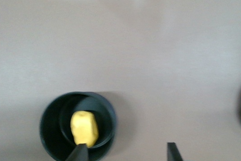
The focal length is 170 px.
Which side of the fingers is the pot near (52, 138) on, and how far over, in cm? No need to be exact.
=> 19 centimeters left
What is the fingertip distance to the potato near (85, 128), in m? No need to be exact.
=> ~0.28 meters
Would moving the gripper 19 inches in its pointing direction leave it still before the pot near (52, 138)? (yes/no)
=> No
